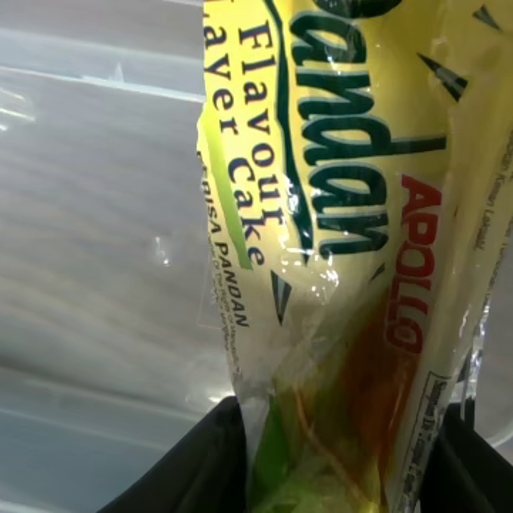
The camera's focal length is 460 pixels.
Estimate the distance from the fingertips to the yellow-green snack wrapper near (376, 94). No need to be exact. Estimated at 7 cm.
